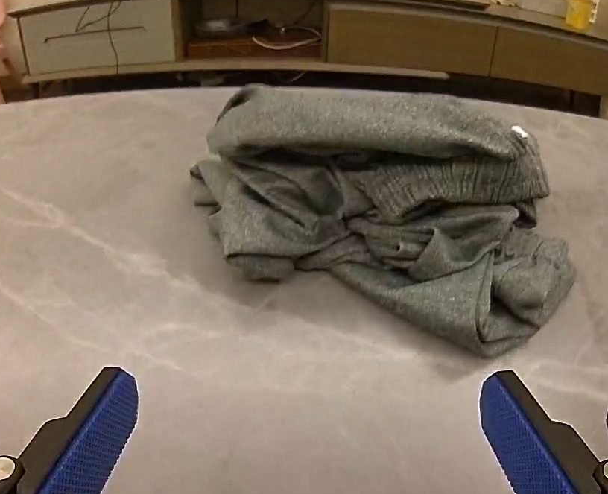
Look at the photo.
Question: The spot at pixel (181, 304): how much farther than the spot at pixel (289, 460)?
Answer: 3.3 inches

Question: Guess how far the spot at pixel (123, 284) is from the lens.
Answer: 13.6 inches

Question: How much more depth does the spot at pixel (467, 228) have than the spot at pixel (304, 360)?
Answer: 2.7 inches

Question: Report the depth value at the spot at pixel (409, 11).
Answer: 62.6 inches

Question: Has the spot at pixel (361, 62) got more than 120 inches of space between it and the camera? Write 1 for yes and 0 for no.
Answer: 0

